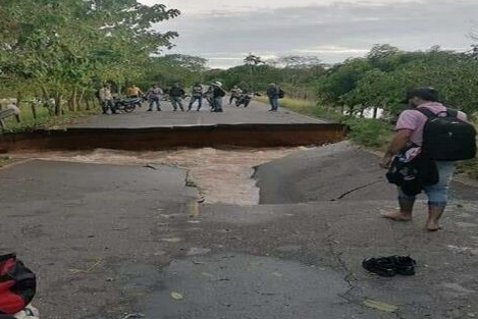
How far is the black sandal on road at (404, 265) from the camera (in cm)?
501.2
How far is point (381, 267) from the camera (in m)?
5.01
